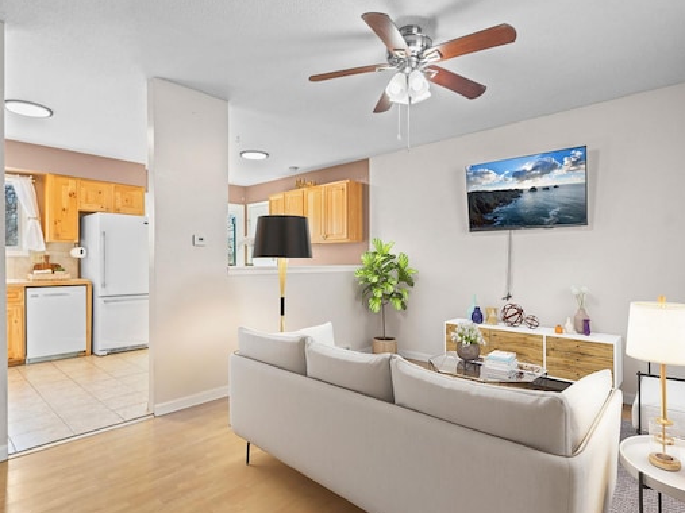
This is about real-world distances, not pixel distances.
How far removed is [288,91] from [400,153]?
7.27 ft

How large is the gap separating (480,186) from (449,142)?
29.9 inches

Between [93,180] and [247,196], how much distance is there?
9.25 feet

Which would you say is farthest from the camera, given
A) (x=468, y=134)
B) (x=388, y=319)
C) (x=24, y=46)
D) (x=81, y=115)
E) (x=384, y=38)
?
(x=388, y=319)

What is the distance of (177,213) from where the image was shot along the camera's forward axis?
3375 millimetres

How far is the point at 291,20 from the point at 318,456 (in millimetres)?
2451

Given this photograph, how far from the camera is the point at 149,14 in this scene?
2.36 m

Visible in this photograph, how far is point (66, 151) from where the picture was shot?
17.2 ft

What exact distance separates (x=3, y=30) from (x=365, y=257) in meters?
3.80

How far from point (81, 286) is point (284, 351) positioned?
4080 mm

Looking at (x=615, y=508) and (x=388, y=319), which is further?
(x=388, y=319)

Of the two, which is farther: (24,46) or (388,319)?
(388,319)

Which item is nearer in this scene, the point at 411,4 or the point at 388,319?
the point at 411,4

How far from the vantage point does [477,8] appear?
2.33 m

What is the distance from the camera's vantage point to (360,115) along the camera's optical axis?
4064 mm

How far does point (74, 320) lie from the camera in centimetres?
498

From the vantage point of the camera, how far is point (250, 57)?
2.88m

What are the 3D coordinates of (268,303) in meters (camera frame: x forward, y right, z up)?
(4.09, -0.75, -0.47)

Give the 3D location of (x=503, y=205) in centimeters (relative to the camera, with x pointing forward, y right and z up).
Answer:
(431, 168, 54)

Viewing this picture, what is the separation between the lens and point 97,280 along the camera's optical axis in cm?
504

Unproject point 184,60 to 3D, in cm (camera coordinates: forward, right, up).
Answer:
(291, -115, 143)

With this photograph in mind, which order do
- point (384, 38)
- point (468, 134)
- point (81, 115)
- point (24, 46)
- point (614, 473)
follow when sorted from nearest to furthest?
point (614, 473) → point (384, 38) → point (24, 46) → point (81, 115) → point (468, 134)

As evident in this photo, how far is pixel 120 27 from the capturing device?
249cm
